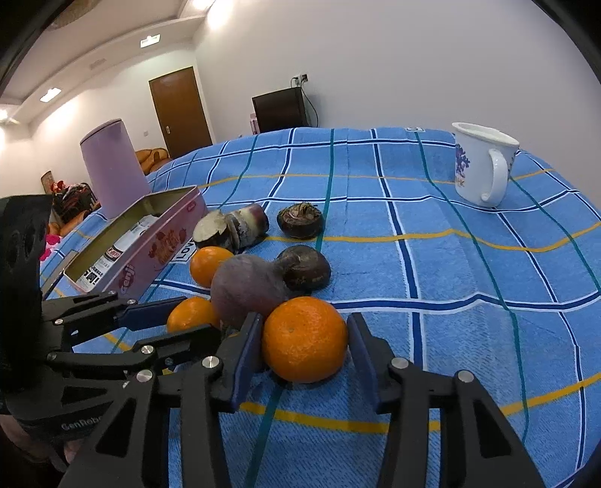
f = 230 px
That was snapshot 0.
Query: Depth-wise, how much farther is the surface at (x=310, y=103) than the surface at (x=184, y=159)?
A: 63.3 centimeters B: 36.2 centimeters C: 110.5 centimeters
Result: C: 110.5 centimeters
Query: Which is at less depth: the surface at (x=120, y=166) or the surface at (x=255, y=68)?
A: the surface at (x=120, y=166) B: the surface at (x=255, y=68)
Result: A: the surface at (x=120, y=166)
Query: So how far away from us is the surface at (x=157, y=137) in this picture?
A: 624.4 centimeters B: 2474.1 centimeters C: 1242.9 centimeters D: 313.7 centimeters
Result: D: 313.7 centimeters
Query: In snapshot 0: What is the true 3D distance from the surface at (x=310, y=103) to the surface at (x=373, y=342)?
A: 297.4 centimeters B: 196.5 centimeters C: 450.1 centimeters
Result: B: 196.5 centimeters
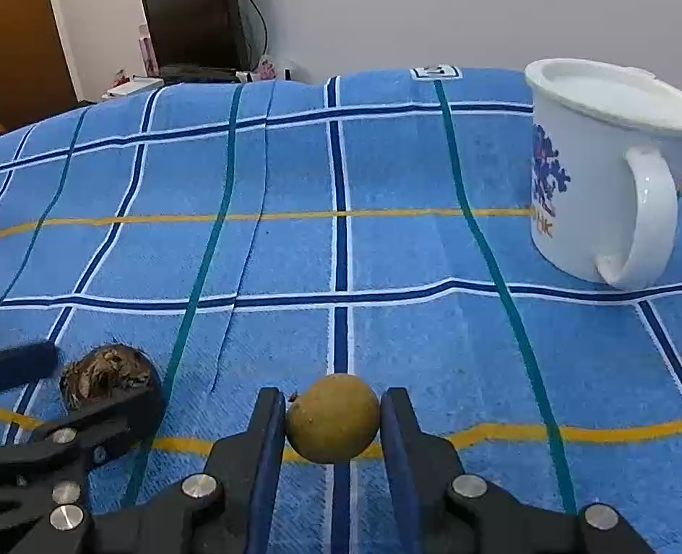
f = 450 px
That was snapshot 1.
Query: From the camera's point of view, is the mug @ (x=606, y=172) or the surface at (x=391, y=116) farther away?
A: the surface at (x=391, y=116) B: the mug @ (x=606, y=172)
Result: A: the surface at (x=391, y=116)
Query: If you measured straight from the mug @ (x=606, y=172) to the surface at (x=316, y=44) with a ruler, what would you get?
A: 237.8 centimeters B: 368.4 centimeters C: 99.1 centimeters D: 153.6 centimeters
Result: D: 153.6 centimeters
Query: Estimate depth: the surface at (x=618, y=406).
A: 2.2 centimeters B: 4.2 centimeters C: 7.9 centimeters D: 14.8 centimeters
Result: D: 14.8 centimeters
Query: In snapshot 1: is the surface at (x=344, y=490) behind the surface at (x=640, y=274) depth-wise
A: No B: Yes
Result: A: No
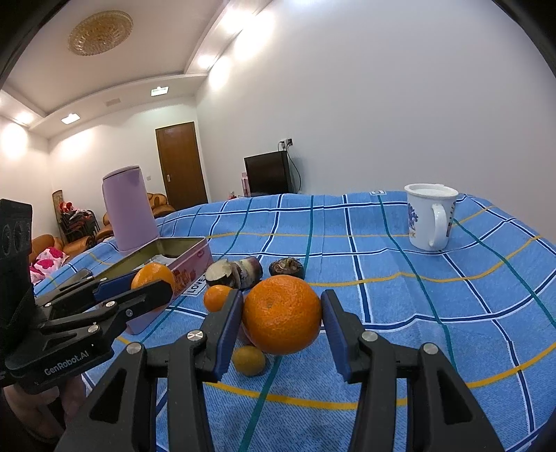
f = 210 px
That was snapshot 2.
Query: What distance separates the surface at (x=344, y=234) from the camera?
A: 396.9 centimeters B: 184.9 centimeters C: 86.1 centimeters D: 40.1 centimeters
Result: D: 40.1 centimeters
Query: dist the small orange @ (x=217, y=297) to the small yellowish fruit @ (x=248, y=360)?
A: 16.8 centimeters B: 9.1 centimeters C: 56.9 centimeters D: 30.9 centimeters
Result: B: 9.1 centimeters
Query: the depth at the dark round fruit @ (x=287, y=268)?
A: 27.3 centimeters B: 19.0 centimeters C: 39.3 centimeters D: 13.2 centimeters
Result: A: 27.3 centimeters
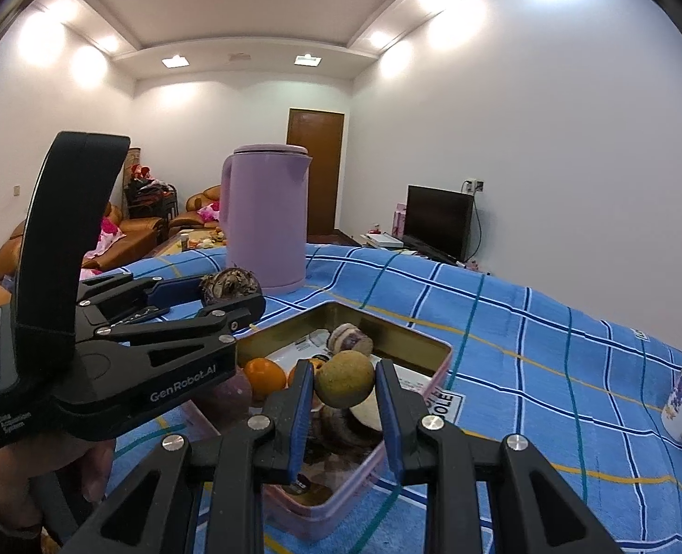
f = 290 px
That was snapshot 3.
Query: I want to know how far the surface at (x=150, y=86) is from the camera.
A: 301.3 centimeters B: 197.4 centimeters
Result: A: 301.3 centimeters
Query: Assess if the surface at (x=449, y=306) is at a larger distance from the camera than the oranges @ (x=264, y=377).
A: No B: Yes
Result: B: Yes
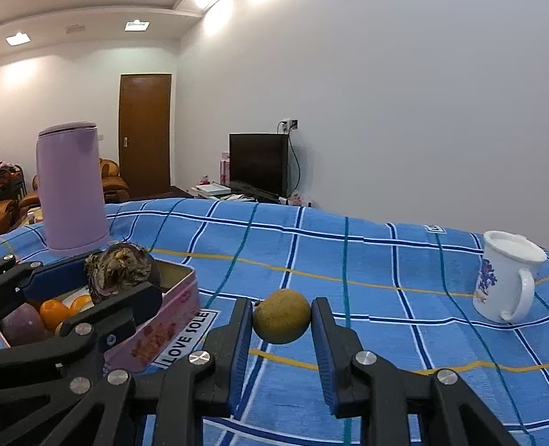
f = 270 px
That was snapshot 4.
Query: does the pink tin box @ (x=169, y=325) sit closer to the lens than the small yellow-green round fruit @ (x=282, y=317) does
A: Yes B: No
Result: B: No
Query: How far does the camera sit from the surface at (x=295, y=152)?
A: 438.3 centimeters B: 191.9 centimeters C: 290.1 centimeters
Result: B: 191.9 centimeters
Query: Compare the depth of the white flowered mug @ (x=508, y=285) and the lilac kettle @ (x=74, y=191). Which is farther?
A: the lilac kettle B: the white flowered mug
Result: A: the lilac kettle
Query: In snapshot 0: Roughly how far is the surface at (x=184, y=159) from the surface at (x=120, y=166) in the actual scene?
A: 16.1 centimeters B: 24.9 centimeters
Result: A: 16.1 centimeters
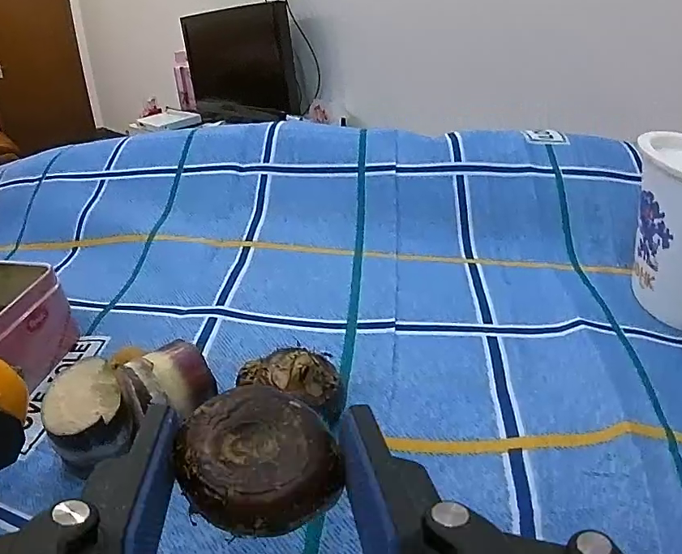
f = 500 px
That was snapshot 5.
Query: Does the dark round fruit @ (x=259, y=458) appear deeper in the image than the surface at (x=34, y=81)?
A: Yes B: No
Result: B: No
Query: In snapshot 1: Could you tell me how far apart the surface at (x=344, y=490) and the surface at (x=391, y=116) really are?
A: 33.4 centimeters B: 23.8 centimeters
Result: B: 23.8 centimeters
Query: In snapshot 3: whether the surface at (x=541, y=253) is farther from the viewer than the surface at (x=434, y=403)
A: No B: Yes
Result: B: Yes
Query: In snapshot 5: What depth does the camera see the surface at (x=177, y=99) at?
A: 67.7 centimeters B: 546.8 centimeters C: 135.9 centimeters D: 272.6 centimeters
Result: D: 272.6 centimeters
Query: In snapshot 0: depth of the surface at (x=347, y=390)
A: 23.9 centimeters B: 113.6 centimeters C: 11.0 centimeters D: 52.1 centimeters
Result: C: 11.0 centimeters
